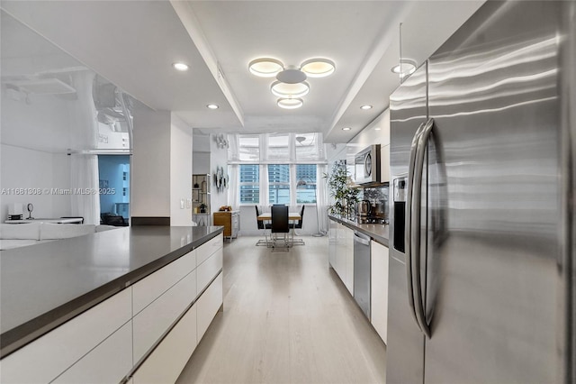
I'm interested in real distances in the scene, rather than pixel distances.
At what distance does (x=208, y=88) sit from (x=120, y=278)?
188 centimetres

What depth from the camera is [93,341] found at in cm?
89

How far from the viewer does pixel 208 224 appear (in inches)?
270

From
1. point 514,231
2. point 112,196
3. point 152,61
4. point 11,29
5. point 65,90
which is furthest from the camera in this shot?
point 112,196

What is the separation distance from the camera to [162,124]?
9.88 feet

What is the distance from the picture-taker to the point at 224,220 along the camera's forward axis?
7031mm

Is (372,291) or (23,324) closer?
(23,324)

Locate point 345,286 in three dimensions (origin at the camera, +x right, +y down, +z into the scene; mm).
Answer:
(776, 1276, 3557)

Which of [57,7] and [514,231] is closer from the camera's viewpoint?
[514,231]

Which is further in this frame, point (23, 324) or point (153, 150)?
point (153, 150)

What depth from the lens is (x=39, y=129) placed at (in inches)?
195

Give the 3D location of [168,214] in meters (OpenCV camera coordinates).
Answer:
(-1.37, 0.26, 3.01)

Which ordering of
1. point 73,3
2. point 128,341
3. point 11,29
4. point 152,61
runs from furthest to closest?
point 11,29 > point 152,61 > point 73,3 > point 128,341

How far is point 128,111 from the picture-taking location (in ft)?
13.8

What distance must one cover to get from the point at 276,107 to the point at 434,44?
10.1 ft

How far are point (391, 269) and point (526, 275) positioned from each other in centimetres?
84

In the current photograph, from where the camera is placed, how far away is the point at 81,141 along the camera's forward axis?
5953 millimetres

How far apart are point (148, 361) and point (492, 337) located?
1405 millimetres

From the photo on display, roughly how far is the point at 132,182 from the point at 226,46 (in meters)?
1.86

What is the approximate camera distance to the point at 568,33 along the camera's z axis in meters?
0.48

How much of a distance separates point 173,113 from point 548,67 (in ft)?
10.5

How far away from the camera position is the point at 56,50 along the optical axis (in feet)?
8.63

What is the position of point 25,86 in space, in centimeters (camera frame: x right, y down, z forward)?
(-349, -139, 348)
